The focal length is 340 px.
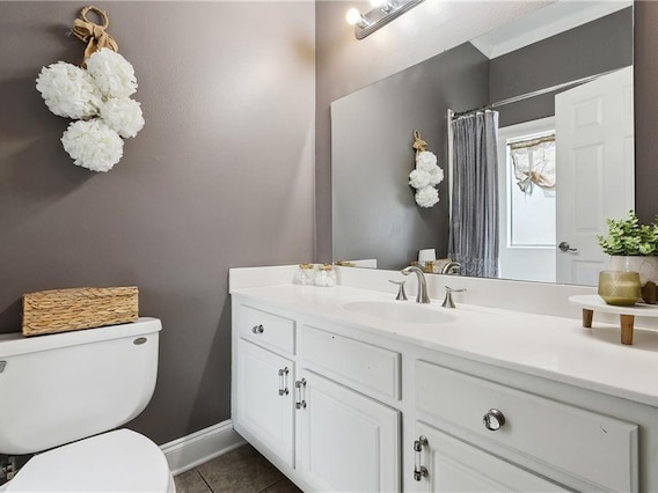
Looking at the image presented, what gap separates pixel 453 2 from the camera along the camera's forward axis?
4.74 ft

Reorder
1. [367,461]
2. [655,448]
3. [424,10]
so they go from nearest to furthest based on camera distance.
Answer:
[655,448] < [367,461] < [424,10]

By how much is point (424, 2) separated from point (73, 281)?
187cm

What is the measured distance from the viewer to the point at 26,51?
1168 millimetres

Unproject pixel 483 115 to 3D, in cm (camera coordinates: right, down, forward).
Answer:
(59, -50, 135)

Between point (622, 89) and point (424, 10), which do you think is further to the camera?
point (424, 10)

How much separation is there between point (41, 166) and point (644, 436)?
1.80 metres

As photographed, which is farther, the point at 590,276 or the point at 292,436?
the point at 292,436

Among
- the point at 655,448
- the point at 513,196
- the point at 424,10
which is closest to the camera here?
the point at 655,448

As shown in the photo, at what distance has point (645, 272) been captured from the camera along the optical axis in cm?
93

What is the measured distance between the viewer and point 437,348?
863 mm

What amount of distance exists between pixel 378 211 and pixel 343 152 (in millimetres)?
413

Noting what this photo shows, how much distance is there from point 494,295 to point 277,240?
1.09 metres

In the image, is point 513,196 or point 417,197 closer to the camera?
point 513,196

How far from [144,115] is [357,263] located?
1212 millimetres

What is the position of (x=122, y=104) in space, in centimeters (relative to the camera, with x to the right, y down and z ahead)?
(-76, -52, 123)

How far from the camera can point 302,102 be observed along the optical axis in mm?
2015

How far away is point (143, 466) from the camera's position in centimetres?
90

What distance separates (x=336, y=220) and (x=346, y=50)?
3.04 feet

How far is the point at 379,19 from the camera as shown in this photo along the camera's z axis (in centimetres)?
168

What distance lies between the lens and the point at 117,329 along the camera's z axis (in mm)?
1195

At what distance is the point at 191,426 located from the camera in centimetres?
158

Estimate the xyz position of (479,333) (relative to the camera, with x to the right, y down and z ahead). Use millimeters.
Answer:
(405, 238, 954)
